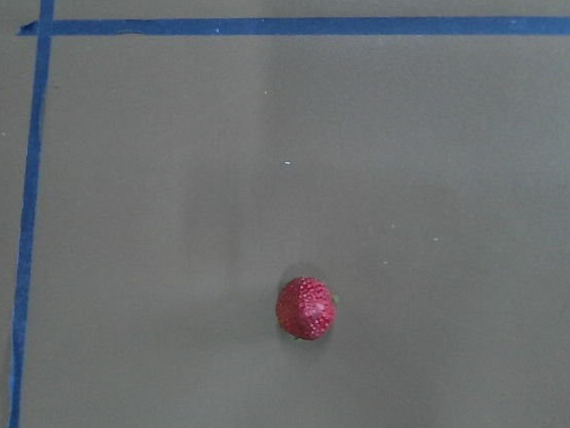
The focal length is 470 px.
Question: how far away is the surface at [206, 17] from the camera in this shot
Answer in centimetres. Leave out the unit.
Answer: 27.6

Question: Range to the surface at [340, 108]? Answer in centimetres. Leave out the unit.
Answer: 26.3

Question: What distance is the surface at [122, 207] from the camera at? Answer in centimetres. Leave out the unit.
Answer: 28.0

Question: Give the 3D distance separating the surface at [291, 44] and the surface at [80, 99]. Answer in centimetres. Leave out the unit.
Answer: 13.3

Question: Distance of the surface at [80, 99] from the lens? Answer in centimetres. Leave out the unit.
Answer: 28.6

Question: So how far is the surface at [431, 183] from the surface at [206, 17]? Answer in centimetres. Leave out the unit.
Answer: 16.1

